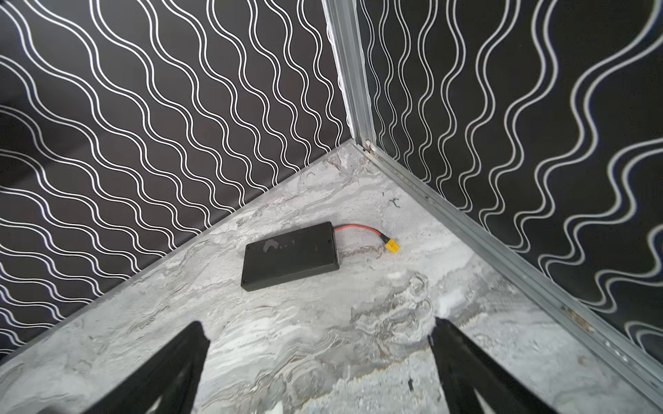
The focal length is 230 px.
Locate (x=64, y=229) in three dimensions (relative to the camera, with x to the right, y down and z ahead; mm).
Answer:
(-431, 43, 387)

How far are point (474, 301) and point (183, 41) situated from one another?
0.485 meters

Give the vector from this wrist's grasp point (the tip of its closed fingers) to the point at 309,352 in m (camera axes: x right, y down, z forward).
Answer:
(-0.015, 0.117, 0.184)

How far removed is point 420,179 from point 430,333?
0.218 meters

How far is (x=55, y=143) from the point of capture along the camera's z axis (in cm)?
32.2

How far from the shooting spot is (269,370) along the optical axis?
28.0cm

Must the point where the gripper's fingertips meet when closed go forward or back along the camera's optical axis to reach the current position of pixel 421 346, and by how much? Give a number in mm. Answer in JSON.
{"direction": "forward", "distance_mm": 155}

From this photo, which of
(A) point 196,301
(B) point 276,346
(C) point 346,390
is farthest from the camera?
(A) point 196,301

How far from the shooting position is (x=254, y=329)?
316 mm

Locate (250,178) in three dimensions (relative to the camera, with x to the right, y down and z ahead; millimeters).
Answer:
(-145, -47, 476)

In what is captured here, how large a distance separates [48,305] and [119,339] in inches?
8.19

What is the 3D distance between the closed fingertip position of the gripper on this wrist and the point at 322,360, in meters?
0.212

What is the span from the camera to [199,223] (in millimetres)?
481

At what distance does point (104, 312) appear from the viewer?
417 mm

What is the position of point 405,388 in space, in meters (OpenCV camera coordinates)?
(0.085, 0.175, 0.233)

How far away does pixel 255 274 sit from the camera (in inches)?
13.51

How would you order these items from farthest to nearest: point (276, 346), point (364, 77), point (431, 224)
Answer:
1. point (364, 77)
2. point (431, 224)
3. point (276, 346)

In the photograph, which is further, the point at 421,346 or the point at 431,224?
the point at 431,224

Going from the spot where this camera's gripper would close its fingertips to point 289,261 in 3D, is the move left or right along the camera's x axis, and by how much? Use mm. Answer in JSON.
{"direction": "left", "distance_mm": 47}

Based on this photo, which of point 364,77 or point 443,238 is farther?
point 364,77

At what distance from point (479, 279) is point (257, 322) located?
0.289m

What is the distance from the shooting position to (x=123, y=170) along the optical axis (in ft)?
1.232

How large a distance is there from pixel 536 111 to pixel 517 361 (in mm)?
214

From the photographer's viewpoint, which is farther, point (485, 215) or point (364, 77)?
point (364, 77)

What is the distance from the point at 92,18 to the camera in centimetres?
27.5

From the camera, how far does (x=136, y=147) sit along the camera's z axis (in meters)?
0.365

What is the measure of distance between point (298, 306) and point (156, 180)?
0.318m
